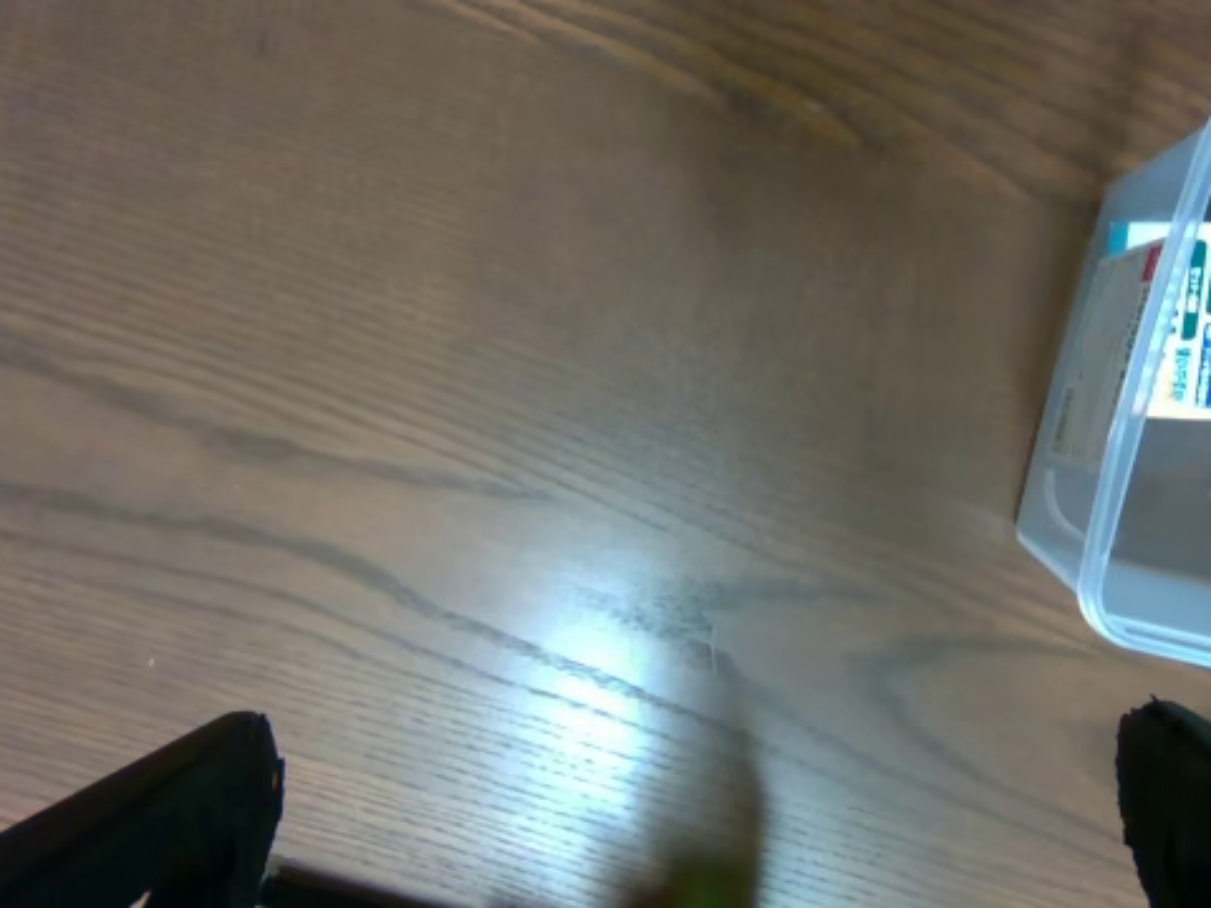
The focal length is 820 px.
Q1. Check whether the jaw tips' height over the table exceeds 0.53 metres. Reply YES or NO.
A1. NO

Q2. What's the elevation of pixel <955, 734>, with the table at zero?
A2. 0.000 metres

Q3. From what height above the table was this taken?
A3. 0.353 metres

